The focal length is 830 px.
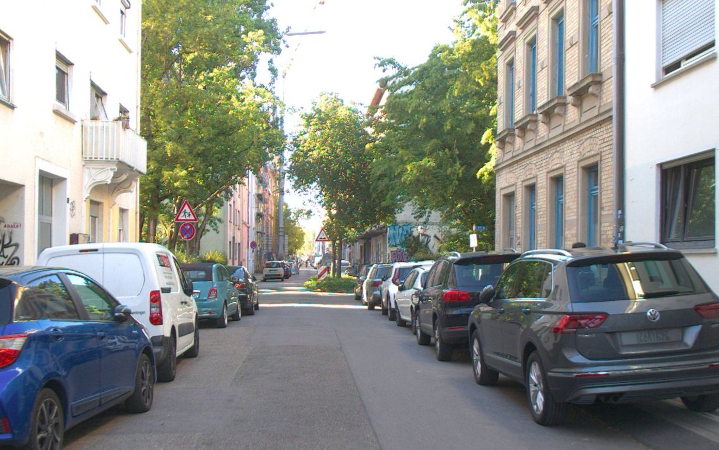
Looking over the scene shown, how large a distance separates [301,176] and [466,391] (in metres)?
34.3

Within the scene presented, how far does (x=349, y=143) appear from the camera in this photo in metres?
43.1

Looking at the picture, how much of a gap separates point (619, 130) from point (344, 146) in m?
27.7

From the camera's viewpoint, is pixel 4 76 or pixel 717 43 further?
pixel 4 76

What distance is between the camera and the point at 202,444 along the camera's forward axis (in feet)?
23.4

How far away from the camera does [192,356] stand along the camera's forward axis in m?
13.4

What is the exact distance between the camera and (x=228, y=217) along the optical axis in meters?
63.3

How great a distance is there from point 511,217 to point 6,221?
14496 millimetres

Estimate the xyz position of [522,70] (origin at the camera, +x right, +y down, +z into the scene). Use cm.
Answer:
(454, -410, 2358)

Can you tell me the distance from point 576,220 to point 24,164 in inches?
473

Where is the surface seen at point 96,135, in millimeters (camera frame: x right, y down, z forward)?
(-7024, -2285, 22103)

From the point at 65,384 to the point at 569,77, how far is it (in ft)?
51.1

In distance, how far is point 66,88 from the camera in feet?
69.3

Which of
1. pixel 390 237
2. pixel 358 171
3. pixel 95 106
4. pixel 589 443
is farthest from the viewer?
pixel 390 237

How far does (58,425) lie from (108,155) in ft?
55.8

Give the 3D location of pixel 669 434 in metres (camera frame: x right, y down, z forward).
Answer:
(2.56, 1.65, 6.94)

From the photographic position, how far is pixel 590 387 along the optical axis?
7507mm

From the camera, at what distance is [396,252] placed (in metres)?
61.9

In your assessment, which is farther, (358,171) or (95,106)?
(358,171)

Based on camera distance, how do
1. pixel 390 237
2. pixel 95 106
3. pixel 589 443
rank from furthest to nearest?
pixel 390 237
pixel 95 106
pixel 589 443

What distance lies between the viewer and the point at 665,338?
759 cm

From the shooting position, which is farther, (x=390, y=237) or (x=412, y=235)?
(x=390, y=237)

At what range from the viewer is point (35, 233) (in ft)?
59.6
